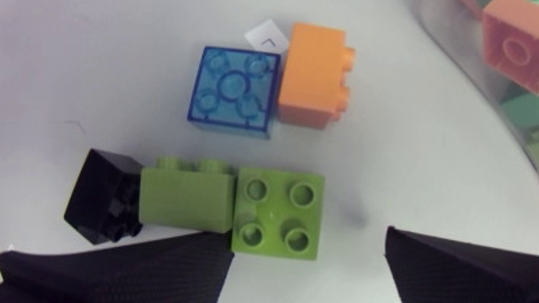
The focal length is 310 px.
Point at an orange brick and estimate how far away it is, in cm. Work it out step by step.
Position in the image: (313, 100)
Endpoints: (284, 71), (342, 82)
Apparent span = sqrt((342 - 284)^2 + (82 - 71)^2) = 59 px
True span ≈ 2.0 cm
Depth = focal length * true span / apparent span = 310 * 2.0 / 59 = 10.5 cm
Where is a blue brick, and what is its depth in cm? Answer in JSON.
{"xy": [236, 79], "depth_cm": 11.3}
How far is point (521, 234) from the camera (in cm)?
13.4
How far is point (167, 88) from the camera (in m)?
0.129
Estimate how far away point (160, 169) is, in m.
0.095
